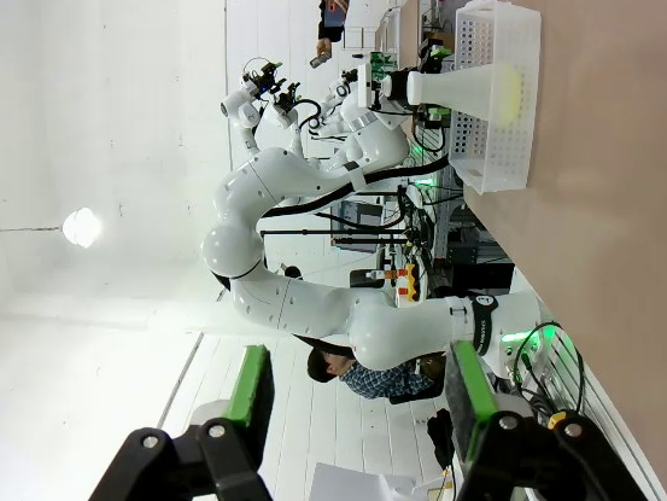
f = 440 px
Prompt: What distance is there between the spot at pixel (384, 438) and the basket at (514, 146), in m? Tell me briefly.
Response: 2.51 metres

Prompt: What distance is there between the spot at pixel (591, 122) and the solutions at (510, 85), in m? Tell me briefly.
Response: 0.16 metres

Prompt: What distance is there between the spot at pixel (380, 319) and the spot at pixel (357, 38), in m? Tell me briefly.
Response: 3.81 metres

Prompt: What distance is there between the spot at pixel (5, 3) and the spot at pixel (111, 44), in m? Tell me briefly.
Response: 1.34 metres

Prompt: Is the solutions at (510, 85) farther from the camera than the spot at pixel (357, 38), or is it the other way around? Answer in a sentence.
Response: The spot at pixel (357, 38) is further.

Prompt: the depth at the spot at pixel (591, 122), in m? Tell me briefly.
Response: 0.41 metres, roughly.

